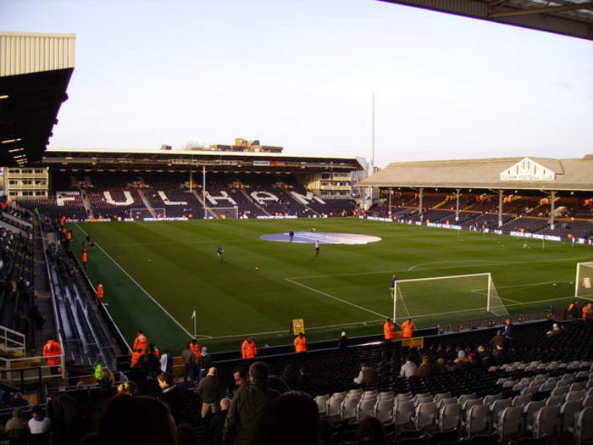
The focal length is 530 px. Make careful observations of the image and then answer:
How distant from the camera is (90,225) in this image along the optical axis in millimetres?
65188

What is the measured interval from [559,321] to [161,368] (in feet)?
52.2

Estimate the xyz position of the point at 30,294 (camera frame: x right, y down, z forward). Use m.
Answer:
(-10.24, 2.78, 20.31)

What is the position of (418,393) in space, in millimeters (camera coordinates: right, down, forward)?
(2266, 3168, 9750)

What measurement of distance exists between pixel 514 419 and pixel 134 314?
18768 mm

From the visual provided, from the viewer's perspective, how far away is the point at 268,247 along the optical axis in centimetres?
4500

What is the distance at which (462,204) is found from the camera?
7556cm

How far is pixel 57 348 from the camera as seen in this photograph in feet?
41.8

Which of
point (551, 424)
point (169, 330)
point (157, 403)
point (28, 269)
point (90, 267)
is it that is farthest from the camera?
point (90, 267)

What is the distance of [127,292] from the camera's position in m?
27.9

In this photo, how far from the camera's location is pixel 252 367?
386cm

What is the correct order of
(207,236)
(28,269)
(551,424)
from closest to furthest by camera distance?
1. (551,424)
2. (28,269)
3. (207,236)

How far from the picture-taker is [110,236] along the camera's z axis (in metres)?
53.0

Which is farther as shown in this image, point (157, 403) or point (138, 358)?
point (138, 358)

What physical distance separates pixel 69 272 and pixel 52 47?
72.1ft

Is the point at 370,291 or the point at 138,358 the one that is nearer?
the point at 138,358

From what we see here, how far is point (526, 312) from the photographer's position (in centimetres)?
2489

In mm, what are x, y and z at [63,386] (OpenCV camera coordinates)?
(-5422, 3798, 12234)

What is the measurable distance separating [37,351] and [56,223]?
45056 mm

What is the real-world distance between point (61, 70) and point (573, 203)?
64196mm

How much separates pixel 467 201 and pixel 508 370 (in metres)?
66.7

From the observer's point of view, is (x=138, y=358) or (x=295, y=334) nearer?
(x=138, y=358)

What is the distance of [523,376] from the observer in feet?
36.9
